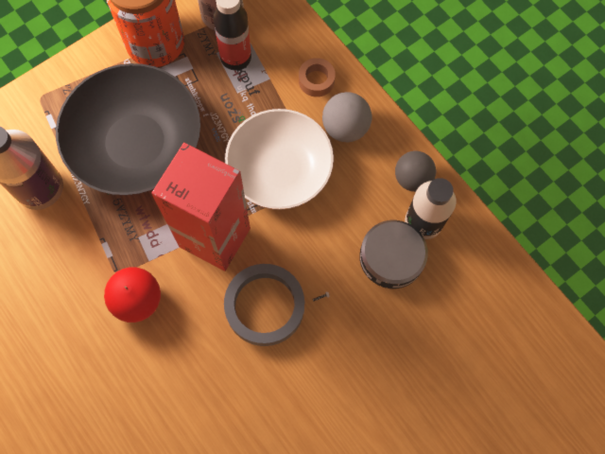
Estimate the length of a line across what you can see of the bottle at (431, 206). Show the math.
Actual span ≈ 4.9 cm
Edges: (414, 196), (449, 217)
Apparent span = √((449 − 414)² + (217 − 196)²) = 41 px
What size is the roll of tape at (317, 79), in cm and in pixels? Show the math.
Actual span ≈ 5.6 cm
Edges: (317, 58), (317, 96)
Apparent span = 96 − 58 = 38 px
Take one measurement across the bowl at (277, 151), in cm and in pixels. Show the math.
Actual span ≈ 13.7 cm
Edges: (256, 113), (306, 201)
Apparent span = √((306 − 256)² + (201 − 113)²) = 101 px
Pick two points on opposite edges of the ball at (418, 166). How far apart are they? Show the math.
Actual span ≈ 5.2 cm
Edges: (397, 181), (431, 158)
Apparent span = √((431 − 397)² + (181 − 158)²) = 41 px
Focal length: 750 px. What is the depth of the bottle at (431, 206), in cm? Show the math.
Distance = focal length × actual span ÷ apparent span = 750 × 4.9 ÷ 41 = 89.6 cm
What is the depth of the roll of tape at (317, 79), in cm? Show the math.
Distance = focal length × actual span ÷ apparent span = 750 × 5.6 ÷ 38 = 110.5 cm
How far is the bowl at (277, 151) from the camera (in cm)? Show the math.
Distance = focal length × actual span ÷ apparent span = 750 × 13.7 ÷ 101 = 101.7 cm
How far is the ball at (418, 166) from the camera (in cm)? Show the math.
Distance = focal length × actual span ÷ apparent span = 750 × 5.2 ÷ 41 = 95.1 cm
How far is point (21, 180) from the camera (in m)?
0.91
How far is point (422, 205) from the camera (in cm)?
91.1
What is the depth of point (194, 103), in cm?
99.6
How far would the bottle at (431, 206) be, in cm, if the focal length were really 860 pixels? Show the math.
Distance = focal length × actual span ÷ apparent span = 860 × 4.9 ÷ 41 = 102.8 cm
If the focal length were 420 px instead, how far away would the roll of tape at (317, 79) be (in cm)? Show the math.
Distance = focal length × actual span ÷ apparent span = 420 × 5.6 ÷ 38 = 61.9 cm
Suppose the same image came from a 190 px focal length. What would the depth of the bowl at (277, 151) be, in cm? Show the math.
Distance = focal length × actual span ÷ apparent span = 190 × 13.7 ÷ 101 = 25.8 cm
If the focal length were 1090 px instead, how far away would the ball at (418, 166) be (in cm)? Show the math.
Distance = focal length × actual span ÷ apparent span = 1090 × 5.2 ÷ 41 = 138.2 cm
